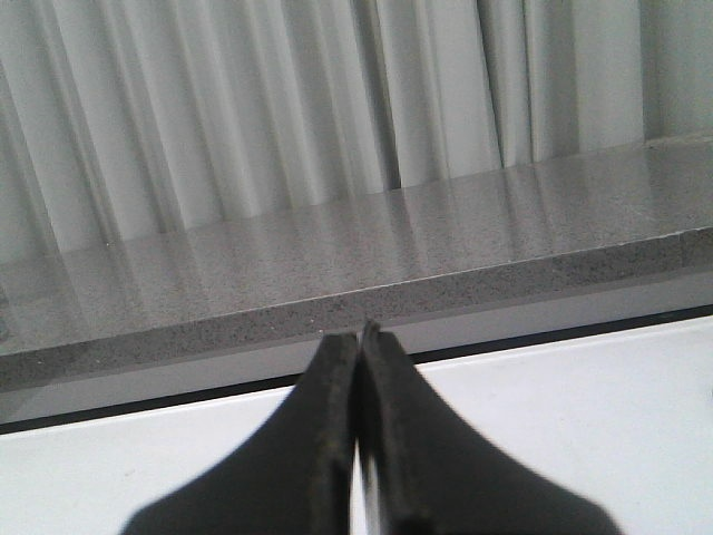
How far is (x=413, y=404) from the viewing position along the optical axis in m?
0.085

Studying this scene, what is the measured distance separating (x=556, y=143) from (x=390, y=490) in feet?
3.932

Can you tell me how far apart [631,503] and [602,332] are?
0.864 feet

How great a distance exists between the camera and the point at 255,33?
111.5 cm

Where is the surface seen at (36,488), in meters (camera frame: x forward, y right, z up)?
(0.504, -0.294, -0.225)

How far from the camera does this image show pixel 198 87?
1.128 meters

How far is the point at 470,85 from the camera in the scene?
1116 millimetres

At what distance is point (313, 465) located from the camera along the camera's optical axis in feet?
0.224

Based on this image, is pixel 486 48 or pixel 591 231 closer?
pixel 591 231

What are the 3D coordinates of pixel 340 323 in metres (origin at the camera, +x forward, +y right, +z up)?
(0.584, -0.018, -0.087)

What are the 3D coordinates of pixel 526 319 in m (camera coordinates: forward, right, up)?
(0.586, 0.181, -0.082)

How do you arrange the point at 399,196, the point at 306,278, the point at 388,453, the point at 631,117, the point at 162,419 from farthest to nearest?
the point at 631,117
the point at 399,196
the point at 306,278
the point at 162,419
the point at 388,453

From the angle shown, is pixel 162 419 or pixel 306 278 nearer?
pixel 162 419

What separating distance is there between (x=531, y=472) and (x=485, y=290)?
0.513 meters

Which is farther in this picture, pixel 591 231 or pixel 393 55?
pixel 393 55

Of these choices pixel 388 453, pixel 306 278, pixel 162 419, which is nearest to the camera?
pixel 388 453

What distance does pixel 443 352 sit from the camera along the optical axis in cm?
59.9

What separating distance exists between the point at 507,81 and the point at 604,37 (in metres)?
0.209

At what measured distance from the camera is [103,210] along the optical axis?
119.8cm

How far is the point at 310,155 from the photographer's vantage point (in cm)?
115.3

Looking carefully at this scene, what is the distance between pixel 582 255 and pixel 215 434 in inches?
15.91

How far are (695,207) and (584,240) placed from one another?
0.145 meters

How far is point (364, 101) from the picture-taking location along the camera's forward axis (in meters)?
1.127
